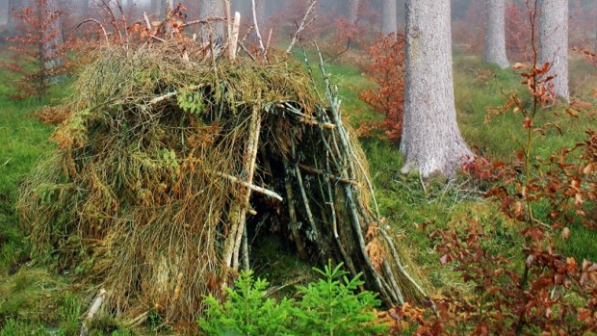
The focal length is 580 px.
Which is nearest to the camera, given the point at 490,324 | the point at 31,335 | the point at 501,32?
the point at 490,324

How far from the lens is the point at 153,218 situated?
486cm

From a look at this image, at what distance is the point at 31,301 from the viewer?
4.58 m

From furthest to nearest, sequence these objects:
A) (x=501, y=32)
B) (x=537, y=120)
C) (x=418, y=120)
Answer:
(x=501, y=32) → (x=537, y=120) → (x=418, y=120)

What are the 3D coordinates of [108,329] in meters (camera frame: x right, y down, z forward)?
(-1.43, 1.22, 4.36)

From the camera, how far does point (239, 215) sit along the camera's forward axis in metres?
4.77

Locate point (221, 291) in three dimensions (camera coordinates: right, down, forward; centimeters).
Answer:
(-59, 95, 450)

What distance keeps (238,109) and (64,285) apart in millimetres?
2099

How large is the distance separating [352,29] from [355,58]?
4.81 m

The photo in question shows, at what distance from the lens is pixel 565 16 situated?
1198cm

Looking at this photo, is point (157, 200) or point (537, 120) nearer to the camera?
point (157, 200)

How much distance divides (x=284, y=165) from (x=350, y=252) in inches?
39.2

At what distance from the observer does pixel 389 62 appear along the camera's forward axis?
9.33m

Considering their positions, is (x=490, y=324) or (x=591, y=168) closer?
(x=591, y=168)

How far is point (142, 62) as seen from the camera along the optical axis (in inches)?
208

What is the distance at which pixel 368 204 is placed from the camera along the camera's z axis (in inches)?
199

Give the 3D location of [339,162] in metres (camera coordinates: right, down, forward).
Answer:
(0.36, -0.05, 5.10)

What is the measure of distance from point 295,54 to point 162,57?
46.8 ft

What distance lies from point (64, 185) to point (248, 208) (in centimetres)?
198

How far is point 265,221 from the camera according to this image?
18.8 feet

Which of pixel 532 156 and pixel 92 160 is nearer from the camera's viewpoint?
pixel 92 160

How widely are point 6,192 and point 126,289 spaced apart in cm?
295

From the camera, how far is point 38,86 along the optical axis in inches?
447
